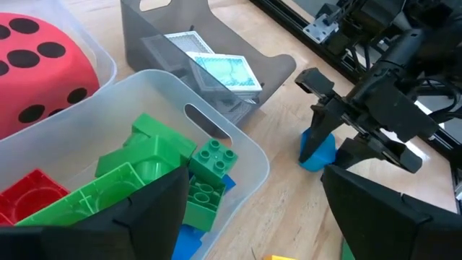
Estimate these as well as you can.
**Is pulling the red die at column 43, row 65 to the left in the photo a way to move it away from the cards at column 216, row 65?**
yes

**Under the rule 'ignore the cards at column 216, row 65 unless it is the nearer of it and the red die at column 43, row 65 to the lens', is the cards at column 216, row 65 ignored?**
yes

**With one ping from a sonar on the camera, would it pick up the echo off the cards at column 216, row 65 after the one off the red die at column 43, row 65?**
yes

**If the aim is to nudge the red die at column 43, row 65 so it ends up nearer the cards at column 216, row 65, should the gripper contact the red die at column 43, row 65 on its left or right side from the camera's perspective?**
left

